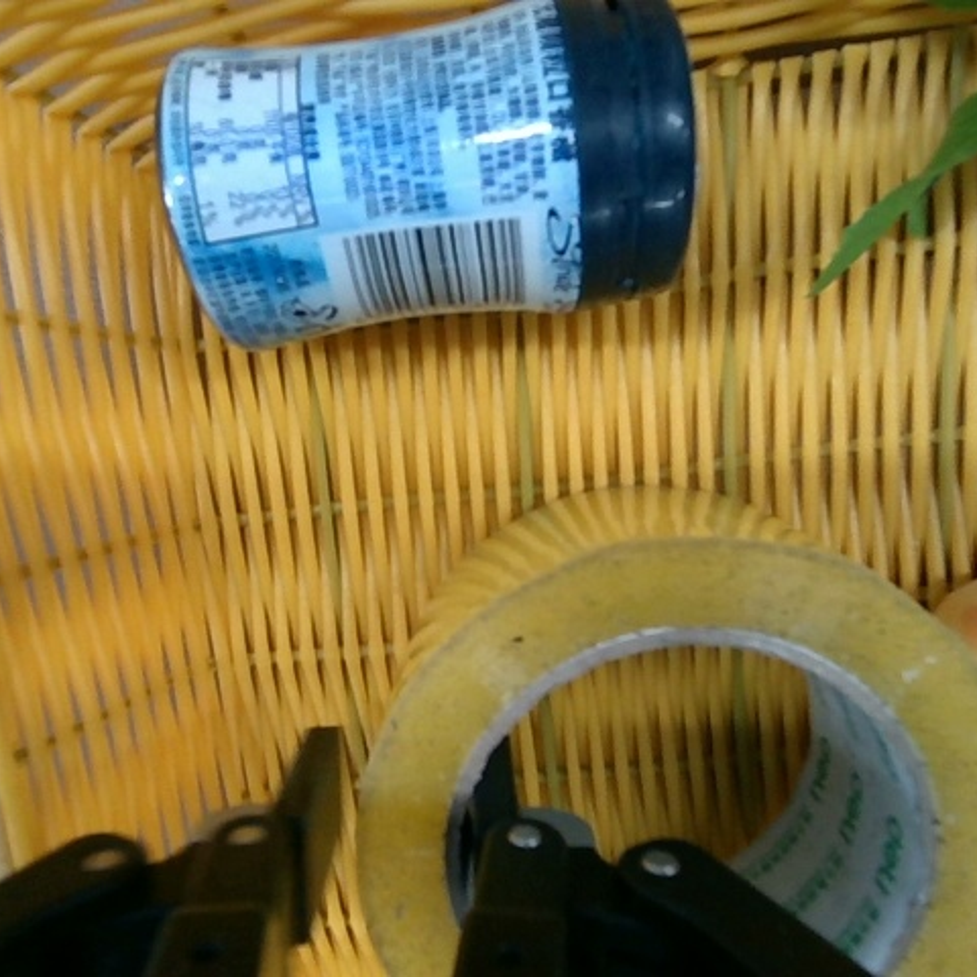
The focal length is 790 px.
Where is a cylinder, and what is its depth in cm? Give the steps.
Position in the image: (426, 176)
Edge pixels: (162, 203), (694, 135)
Apparent size = √((694 − 162)² + (203 − 135)²) = 536 px
Real size ≈ 7.8 cm
Depth = focal length × real size / apparent size = 790 × 7.8 / 536 = 11.5 cm
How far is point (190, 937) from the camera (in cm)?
9.0
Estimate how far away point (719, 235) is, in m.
0.157
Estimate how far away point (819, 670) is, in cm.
12.4
